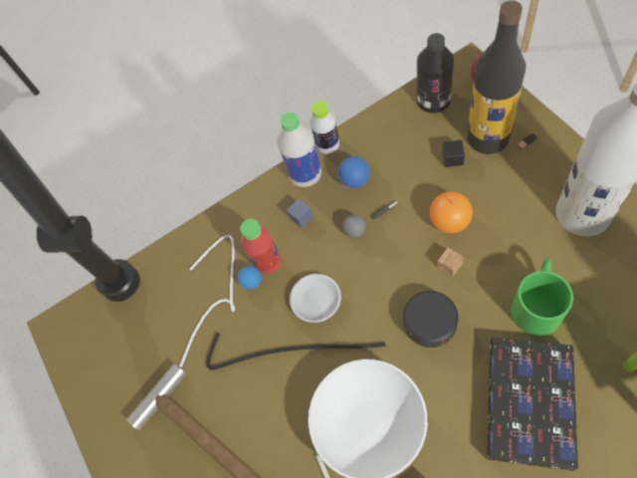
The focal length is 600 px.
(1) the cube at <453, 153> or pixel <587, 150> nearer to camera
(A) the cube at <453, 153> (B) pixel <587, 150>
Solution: (B) pixel <587, 150>
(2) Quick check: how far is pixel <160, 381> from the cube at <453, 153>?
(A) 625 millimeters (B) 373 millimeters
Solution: (A) 625 millimeters
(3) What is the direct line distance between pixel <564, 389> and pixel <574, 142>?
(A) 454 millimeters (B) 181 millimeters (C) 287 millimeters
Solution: (A) 454 millimeters
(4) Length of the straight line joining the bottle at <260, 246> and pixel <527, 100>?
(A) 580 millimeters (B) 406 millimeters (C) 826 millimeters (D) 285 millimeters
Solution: (A) 580 millimeters
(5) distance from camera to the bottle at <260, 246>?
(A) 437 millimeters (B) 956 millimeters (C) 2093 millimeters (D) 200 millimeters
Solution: (B) 956 millimeters
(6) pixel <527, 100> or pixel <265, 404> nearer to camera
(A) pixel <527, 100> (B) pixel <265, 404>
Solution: (B) pixel <265, 404>
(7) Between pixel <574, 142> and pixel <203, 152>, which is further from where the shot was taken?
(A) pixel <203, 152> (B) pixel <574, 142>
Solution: (A) pixel <203, 152>
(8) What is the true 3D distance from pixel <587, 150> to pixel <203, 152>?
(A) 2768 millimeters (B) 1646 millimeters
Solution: (B) 1646 millimeters
